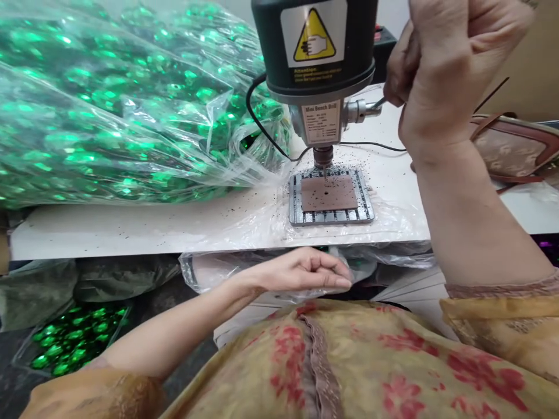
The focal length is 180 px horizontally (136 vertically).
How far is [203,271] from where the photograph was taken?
19.39 inches

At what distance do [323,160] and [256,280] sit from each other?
233 mm

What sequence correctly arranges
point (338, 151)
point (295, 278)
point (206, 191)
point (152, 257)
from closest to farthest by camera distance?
point (295, 278), point (206, 191), point (338, 151), point (152, 257)

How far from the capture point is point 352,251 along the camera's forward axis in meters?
0.404

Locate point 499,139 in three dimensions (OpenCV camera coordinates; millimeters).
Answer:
(415, -174, 308)

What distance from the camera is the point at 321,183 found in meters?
0.399

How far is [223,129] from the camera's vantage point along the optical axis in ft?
1.062

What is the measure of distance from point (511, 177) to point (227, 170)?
0.545 meters

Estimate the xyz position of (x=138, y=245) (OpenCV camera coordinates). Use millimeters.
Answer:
(-339, 117, 473)

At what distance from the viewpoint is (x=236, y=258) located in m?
0.484

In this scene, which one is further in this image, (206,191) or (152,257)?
(152,257)

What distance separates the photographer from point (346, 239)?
13.67 inches

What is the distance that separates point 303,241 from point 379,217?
6.59 inches

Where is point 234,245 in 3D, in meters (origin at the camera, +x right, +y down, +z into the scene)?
(-0.092, 0.101, 0.390)

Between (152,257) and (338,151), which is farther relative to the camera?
(152,257)

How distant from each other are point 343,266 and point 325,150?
0.205 meters

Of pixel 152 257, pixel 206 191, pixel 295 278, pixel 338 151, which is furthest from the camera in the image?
pixel 152 257

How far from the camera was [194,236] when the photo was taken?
0.441m

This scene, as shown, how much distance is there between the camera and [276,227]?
394 mm

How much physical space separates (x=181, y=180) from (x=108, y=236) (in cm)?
38.0

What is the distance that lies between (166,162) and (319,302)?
40.8cm

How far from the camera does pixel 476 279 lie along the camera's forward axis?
0.166m
